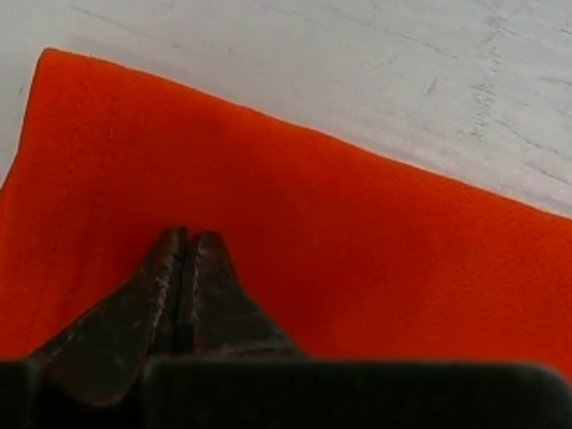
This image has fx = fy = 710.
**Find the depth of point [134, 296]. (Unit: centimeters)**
The depth is 10.5 centimeters.

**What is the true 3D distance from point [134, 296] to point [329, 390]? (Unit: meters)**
0.074 meters

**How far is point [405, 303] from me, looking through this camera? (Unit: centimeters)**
Estimated at 15.5 centimeters.

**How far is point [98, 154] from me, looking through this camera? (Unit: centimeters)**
Looks like 15.8 centimeters.

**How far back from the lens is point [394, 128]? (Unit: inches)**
Estimated at 6.4 inches.

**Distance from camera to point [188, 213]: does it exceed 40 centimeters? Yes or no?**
No

